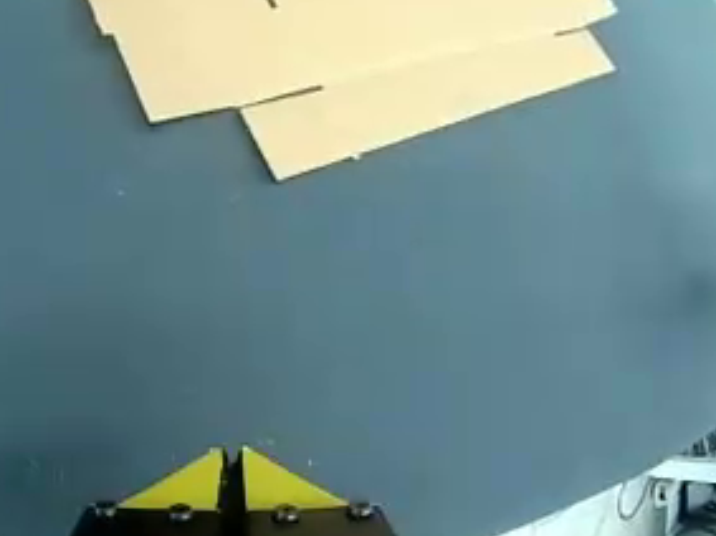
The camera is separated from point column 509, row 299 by 0.262 meters.
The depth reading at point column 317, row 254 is 0.222 meters.
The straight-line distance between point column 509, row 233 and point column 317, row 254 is 0.109 meters.
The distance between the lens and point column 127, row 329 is 0.183 meters.
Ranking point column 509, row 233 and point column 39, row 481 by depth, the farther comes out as point column 509, row 233.
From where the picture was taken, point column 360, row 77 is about 0.252 meters away.
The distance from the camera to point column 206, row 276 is 0.200 meters.
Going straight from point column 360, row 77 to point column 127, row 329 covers 0.162 meters.
